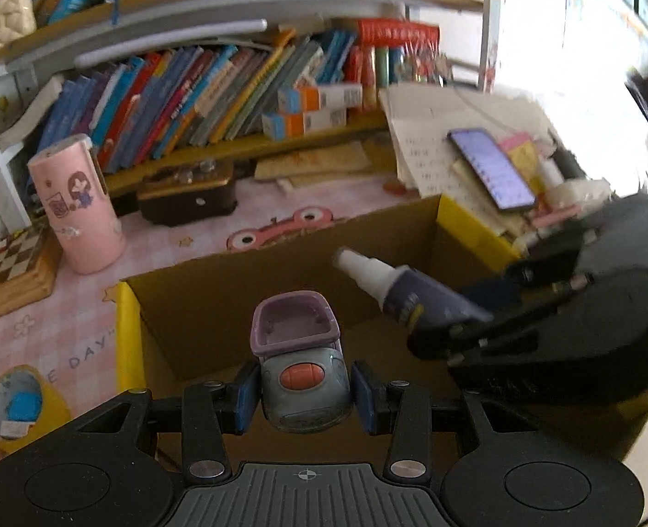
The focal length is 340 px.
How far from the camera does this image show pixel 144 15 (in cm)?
38.9

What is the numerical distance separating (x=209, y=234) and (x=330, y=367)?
33.5 centimetres

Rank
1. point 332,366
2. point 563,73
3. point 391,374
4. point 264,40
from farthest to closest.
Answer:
point 563,73
point 264,40
point 391,374
point 332,366

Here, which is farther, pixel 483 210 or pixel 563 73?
pixel 563 73

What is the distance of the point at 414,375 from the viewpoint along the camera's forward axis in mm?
259

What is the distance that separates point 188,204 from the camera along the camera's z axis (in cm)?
42.0

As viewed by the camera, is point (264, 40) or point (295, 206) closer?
point (295, 206)

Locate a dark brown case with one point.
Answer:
[188, 198]

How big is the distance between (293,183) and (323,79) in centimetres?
24.6

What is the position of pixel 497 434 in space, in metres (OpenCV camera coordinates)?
(0.041, 0.039, 0.065)

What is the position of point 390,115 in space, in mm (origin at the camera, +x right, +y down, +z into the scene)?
(105, -232, 496)

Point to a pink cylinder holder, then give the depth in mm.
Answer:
(78, 208), 315 mm

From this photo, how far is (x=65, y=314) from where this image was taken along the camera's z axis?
0.312 metres

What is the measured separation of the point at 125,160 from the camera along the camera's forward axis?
50.2cm

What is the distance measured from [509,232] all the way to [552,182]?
12.1cm

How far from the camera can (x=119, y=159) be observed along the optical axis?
1.622 feet

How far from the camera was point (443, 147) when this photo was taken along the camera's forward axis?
0.467 meters

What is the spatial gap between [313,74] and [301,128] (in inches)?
4.60

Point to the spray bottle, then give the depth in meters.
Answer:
(404, 290), 0.190 meters

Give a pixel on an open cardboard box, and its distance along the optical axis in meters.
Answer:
[289, 267], 0.233 meters

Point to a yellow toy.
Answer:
(18, 405)

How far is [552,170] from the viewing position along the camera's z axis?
16.68 inches

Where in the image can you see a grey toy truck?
[303, 359]
